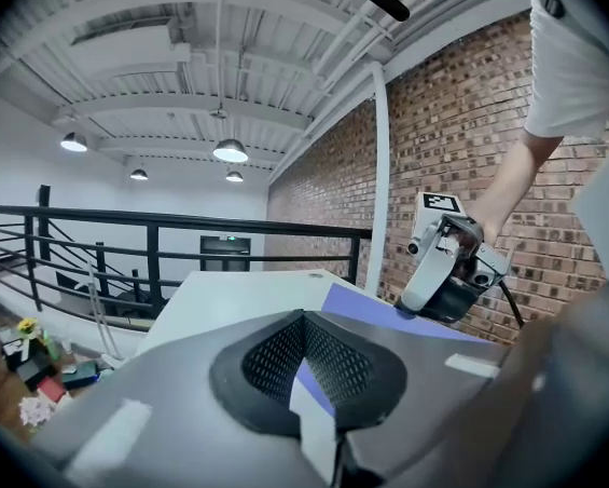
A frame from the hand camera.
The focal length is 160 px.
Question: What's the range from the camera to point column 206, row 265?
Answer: Measured from the camera, point column 206, row 265 is 553.2 centimetres away.

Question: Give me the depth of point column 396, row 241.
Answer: Judging by eye, point column 396, row 241 is 110.2 centimetres from the camera.

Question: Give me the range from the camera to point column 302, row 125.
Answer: The estimated depth of point column 302, row 125 from the camera is 246.3 centimetres.

